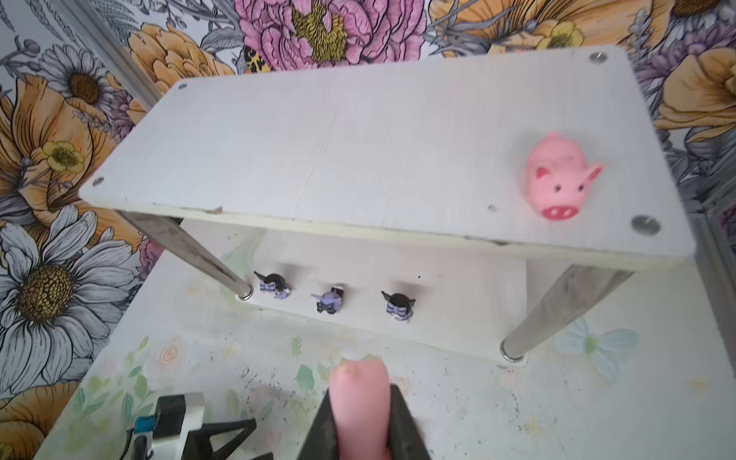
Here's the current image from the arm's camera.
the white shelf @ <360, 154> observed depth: 232 mm
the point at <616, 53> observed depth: 238 mm
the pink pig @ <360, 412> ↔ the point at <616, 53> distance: 321 mm
